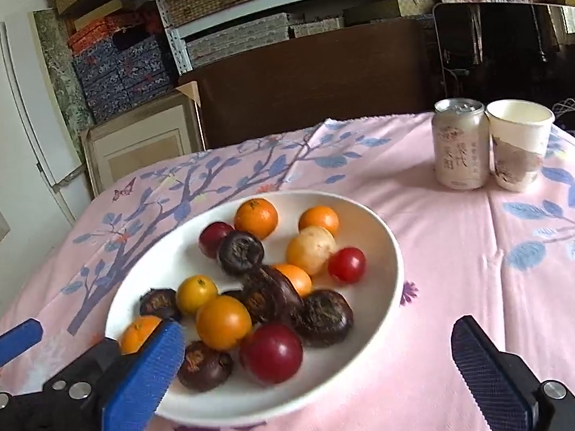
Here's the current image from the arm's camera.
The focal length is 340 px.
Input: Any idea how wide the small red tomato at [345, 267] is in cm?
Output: Approx. 3.0 centimetres
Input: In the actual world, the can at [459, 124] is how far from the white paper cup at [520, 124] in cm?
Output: Approx. 6.3 centimetres
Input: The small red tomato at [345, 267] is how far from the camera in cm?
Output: Approx. 25.7 centimetres
